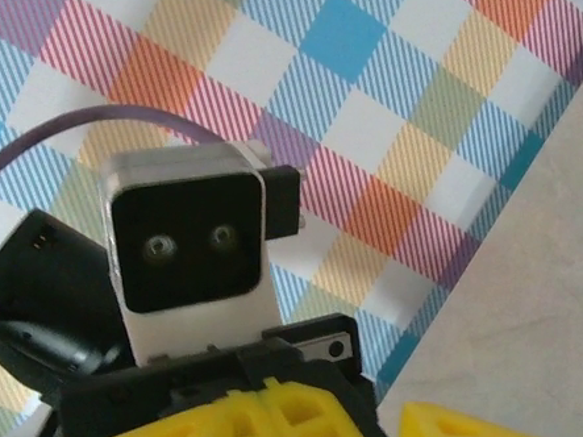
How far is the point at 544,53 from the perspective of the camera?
72.5 cm

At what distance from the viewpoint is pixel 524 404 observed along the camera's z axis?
497 mm

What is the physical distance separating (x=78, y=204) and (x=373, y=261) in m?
0.404

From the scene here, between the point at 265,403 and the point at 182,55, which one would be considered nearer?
the point at 265,403

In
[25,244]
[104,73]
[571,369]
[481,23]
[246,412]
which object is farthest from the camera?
[481,23]

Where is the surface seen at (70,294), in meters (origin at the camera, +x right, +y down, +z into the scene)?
(-0.091, 0.031, 0.214)

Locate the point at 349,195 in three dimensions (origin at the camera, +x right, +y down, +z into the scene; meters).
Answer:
(0.081, -0.032, 0.717)

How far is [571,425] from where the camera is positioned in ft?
1.443

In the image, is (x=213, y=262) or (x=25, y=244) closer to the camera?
(x=213, y=262)

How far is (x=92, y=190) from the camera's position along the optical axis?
66.1 centimetres

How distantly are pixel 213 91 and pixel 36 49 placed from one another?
0.211 metres

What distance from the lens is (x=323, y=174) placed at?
0.705 meters

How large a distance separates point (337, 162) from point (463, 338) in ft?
0.922

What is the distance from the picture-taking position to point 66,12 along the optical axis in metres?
0.617

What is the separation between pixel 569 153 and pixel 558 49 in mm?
196

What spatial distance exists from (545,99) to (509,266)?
0.280m

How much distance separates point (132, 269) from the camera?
0.145 meters

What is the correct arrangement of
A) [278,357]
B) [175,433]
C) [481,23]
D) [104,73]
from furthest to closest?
[481,23] > [104,73] > [278,357] > [175,433]

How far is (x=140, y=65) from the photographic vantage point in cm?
64.1

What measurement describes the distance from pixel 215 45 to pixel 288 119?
129 mm

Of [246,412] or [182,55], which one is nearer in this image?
[246,412]

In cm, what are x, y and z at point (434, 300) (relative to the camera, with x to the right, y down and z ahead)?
(21.7, 12.4, 77.2)

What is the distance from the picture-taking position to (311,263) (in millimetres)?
727
